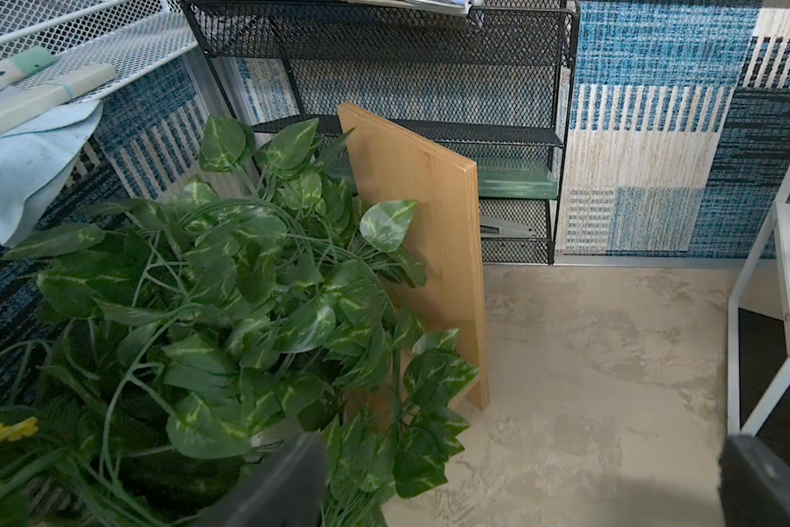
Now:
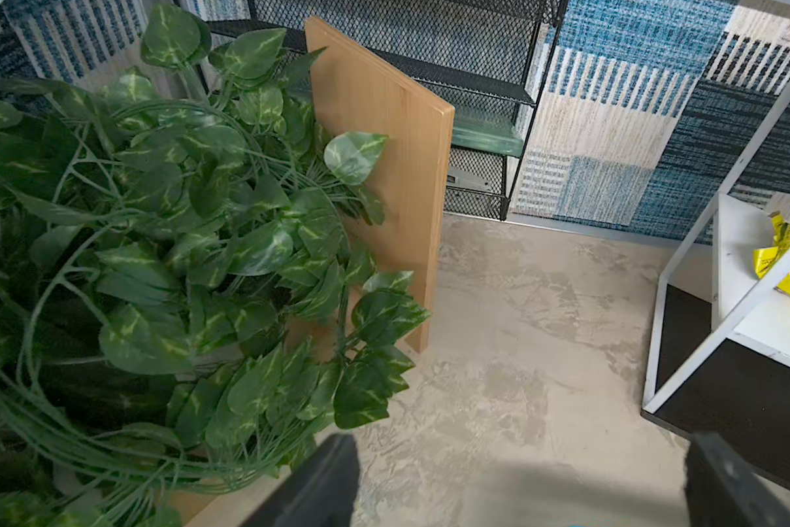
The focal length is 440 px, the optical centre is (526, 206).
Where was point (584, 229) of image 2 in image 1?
[640, 261]
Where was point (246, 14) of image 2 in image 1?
[296, 110]
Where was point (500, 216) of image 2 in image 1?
[549, 260]
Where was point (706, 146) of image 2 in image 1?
[756, 156]
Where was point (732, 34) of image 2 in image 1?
[762, 37]
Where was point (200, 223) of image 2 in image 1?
[252, 309]
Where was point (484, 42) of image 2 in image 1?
[509, 93]
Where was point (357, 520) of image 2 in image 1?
out of view
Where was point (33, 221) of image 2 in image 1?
[116, 325]
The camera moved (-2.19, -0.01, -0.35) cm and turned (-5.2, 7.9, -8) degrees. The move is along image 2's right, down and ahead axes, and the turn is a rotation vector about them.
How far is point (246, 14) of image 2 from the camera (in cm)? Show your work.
Match in image 1: (296, 110)
Lens distortion: small, but non-square pixels can throw off triangulation
Depth by eye ≈ 52.9 cm
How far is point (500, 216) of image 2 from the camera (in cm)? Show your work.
Match in image 1: (549, 260)
Lens distortion: small
With the camera's turn undone = (549, 260) rotated by (5.2, -7.9, 8) degrees = (483, 218)
Shift in x = 483 − 500 = -17 px
Pixels from centre = 483 − 526 = -43 px
Depth = (focal length × move right − pixels from centre × move ahead) / shift = (440 × (-2.19) − (-43) × (-0.35)) / (-17) = (-963.6 − 15.05) / (-17) = -978.65 / (-17) = 57.6 cm
